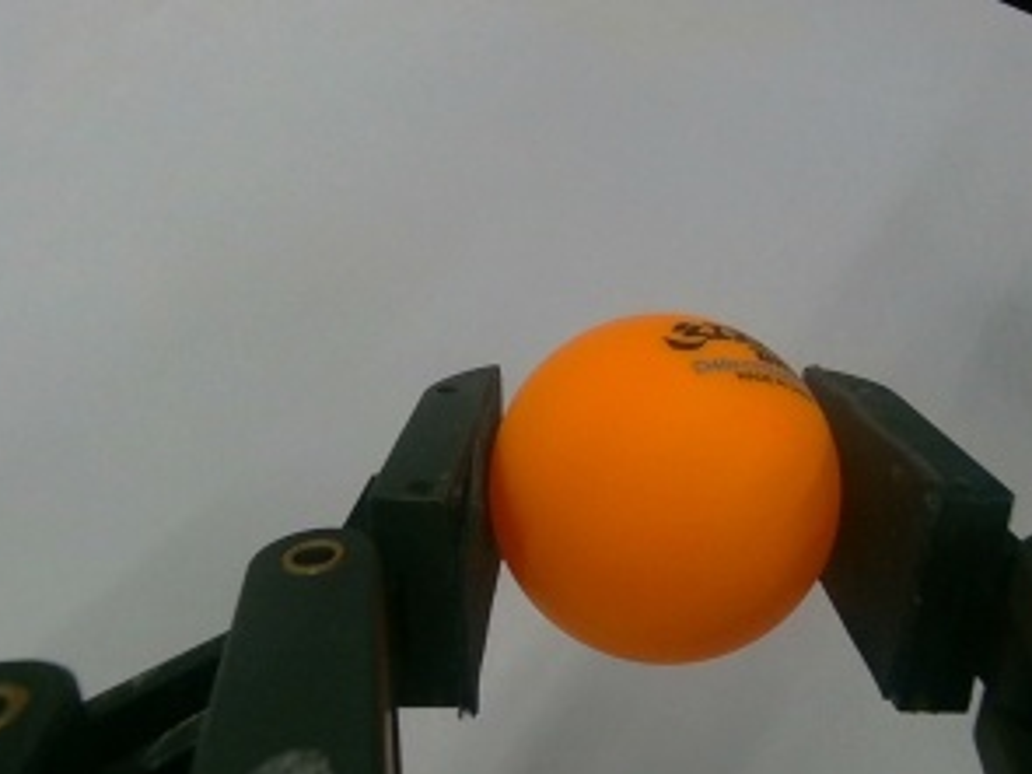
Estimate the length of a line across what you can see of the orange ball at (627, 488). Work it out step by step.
Physical size ≈ 4.0 cm
Opposite edges: (491, 488), (837, 488)
Size in pixels = 837 - 491 = 346 px
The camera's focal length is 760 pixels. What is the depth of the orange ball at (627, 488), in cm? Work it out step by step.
Distance = focal length × physical size / size in pixels = 760 × 4.0 / 346 = 8.8 cm
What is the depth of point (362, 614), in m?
0.065
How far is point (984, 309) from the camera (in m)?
0.233
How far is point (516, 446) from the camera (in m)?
0.089
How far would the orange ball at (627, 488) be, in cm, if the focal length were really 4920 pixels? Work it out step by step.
Distance = focal length × physical size / size in pixels = 4920 × 4.0 / 346 = 56.9 cm
